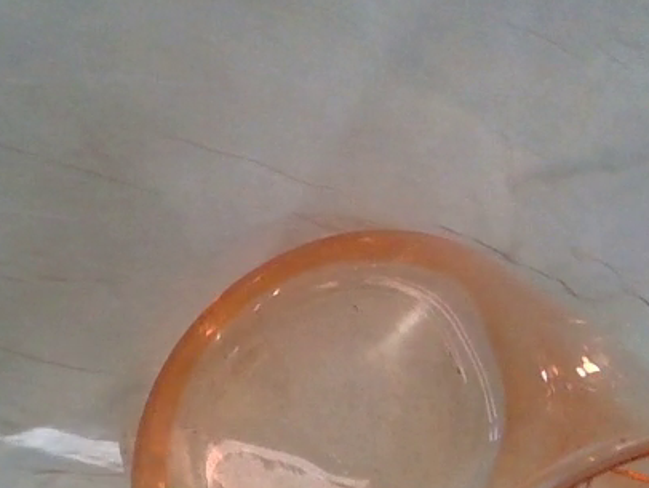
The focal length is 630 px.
The spot at 318,181 has a depth from the camera of 14 cm.
The vector from the spot at 389,213 to the spot at 352,407 has a length of 5 cm.
Measured from the camera, the spot at 389,213 is 15 cm away.
Depth-wise, the spot at 352,407 exceeds the spot at 53,96 by 3 cm.
The distance between the lens and the spot at 127,282 is 13 cm.
Measured in 3D, the distance from the spot at 80,304 to the spot at 53,96 is 4 cm.
